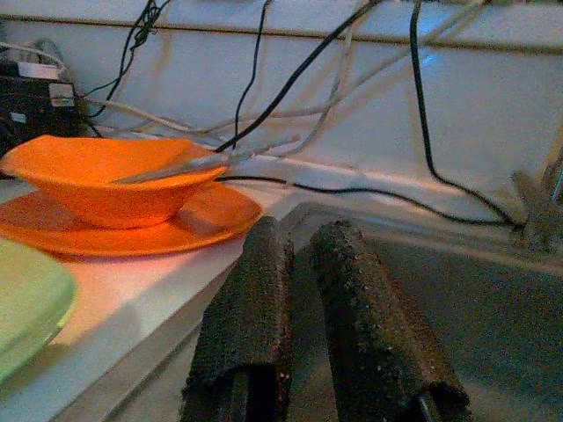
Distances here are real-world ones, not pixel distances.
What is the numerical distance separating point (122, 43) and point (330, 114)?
34.0 centimetres

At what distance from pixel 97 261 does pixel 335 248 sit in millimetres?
231

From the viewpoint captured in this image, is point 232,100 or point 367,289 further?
point 232,100

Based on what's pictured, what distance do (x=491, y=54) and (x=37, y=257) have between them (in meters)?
0.448

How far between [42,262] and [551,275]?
1.378 ft

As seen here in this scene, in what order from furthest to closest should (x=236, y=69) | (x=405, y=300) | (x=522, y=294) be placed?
(x=236, y=69), (x=522, y=294), (x=405, y=300)

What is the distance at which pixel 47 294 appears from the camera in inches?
7.72

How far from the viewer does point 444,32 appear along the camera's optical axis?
36.1 cm

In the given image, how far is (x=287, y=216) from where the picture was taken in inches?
14.96

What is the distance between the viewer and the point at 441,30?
35.4 cm

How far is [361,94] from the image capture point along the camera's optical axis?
414mm

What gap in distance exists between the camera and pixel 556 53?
34.9 centimetres

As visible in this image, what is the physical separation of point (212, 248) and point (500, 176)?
33.1 cm

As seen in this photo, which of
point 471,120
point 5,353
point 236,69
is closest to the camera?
point 5,353

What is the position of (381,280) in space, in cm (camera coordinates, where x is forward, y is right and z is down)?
(7.0, 2.0, 1.4)

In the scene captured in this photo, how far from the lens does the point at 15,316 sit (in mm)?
182

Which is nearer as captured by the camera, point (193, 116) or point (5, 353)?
point (5, 353)

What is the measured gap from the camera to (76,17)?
0.539 meters

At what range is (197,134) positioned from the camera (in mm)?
505

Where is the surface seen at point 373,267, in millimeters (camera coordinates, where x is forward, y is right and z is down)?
(74, 20, 13)

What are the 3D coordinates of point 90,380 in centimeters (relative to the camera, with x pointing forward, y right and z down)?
(16.5, -9.0, 8.1)

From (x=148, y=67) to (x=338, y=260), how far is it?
1.757 ft

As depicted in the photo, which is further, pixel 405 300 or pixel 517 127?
pixel 517 127
